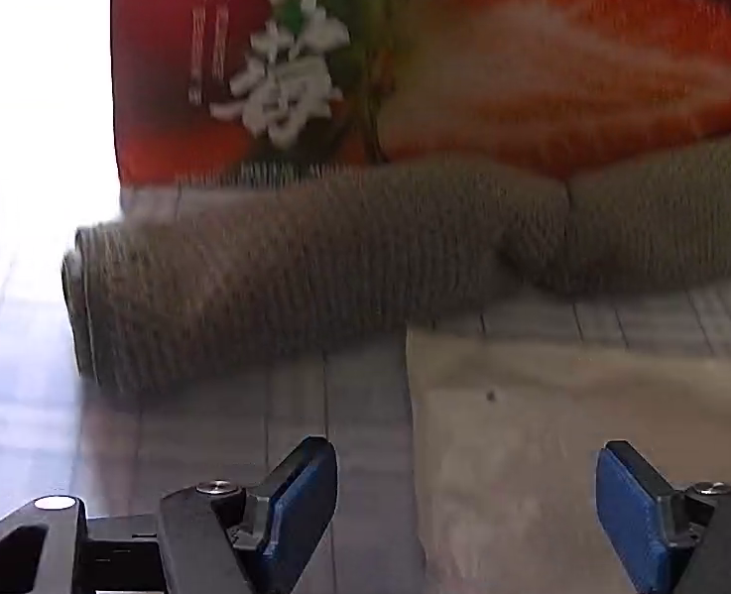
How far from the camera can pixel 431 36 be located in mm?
223

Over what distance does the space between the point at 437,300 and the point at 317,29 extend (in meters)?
0.090

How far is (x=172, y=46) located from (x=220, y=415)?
111 mm

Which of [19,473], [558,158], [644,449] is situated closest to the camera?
[19,473]

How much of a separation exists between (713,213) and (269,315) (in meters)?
0.162

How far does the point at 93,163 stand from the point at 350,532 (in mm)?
165

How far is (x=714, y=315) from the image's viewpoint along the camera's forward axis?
0.260 metres

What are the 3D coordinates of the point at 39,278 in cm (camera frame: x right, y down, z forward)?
(-10.4, -0.5, 22.0)

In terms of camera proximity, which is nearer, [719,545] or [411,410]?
[719,545]

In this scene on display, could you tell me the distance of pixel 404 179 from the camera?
0.653 feet

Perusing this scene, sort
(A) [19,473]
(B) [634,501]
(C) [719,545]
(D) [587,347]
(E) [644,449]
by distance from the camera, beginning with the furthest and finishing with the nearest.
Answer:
(D) [587,347]
(E) [644,449]
(A) [19,473]
(B) [634,501]
(C) [719,545]

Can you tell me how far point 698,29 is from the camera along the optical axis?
0.231 m

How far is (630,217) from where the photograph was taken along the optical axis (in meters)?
0.232

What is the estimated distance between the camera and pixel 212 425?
19.8cm

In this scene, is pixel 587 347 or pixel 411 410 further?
pixel 587 347

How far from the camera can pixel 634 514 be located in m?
0.108

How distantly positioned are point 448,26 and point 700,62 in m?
0.098

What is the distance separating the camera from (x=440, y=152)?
0.258 metres

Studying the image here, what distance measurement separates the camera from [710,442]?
0.704 feet

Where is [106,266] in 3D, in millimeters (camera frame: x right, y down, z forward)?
(-62, -7, 170)

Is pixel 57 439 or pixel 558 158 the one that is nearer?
pixel 57 439

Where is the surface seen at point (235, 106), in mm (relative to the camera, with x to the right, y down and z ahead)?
(-43, -61, 234)

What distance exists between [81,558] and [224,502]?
24 mm
